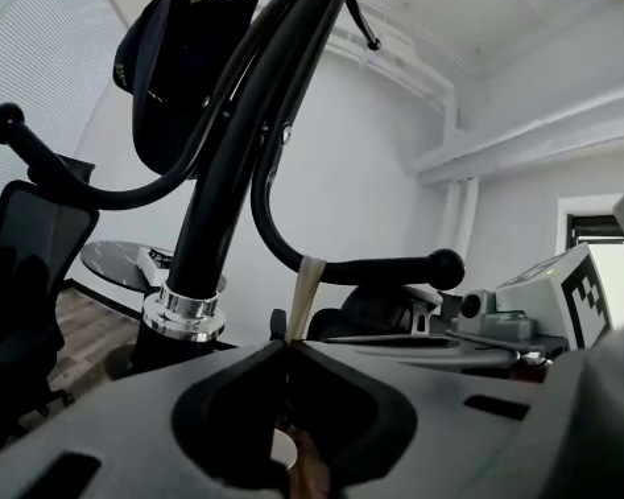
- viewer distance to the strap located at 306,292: 110 mm
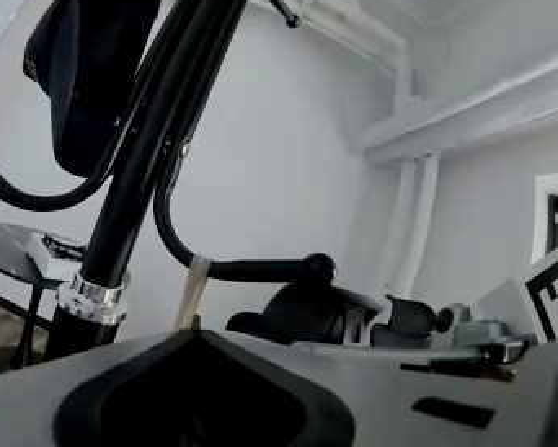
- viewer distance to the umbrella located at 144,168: 141 mm
